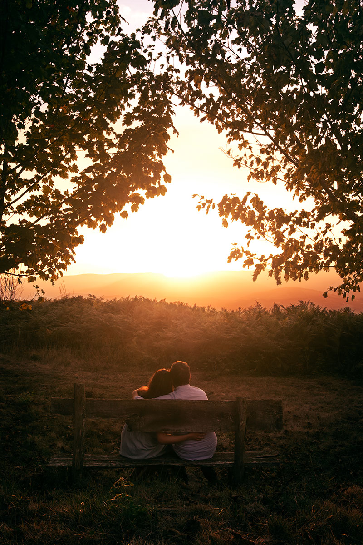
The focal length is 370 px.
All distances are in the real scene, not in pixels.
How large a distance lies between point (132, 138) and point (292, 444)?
6.62 m

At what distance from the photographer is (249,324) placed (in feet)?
49.4

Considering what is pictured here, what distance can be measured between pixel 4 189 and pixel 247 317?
36.8 ft

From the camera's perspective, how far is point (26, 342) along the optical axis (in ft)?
51.6

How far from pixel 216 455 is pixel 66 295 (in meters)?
15.6

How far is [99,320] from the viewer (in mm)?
15664

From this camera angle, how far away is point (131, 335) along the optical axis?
50.2 feet

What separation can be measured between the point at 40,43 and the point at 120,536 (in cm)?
582

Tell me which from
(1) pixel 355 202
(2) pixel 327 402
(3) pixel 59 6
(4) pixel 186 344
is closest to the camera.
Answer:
(3) pixel 59 6

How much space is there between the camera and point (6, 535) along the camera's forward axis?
357cm

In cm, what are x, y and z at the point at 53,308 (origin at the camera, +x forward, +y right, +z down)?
(1728, -596, 166)

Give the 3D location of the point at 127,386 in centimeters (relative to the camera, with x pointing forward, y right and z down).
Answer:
(1158, -168, 355)

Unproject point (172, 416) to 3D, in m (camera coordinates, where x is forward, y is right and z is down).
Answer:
(5.00, -0.12, 1.94)

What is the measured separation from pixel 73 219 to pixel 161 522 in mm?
4744

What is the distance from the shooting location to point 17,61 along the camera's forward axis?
509 centimetres

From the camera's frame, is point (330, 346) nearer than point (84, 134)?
No

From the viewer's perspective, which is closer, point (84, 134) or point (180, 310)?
point (84, 134)

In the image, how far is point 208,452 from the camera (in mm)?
5387

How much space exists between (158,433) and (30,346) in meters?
12.1

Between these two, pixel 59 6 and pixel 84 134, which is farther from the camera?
pixel 84 134

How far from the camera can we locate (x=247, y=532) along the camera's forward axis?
3729 mm

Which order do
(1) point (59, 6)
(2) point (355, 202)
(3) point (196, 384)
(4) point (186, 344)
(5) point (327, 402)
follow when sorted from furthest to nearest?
(4) point (186, 344) > (3) point (196, 384) > (5) point (327, 402) > (2) point (355, 202) > (1) point (59, 6)

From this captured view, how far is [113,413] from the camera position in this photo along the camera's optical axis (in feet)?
16.5
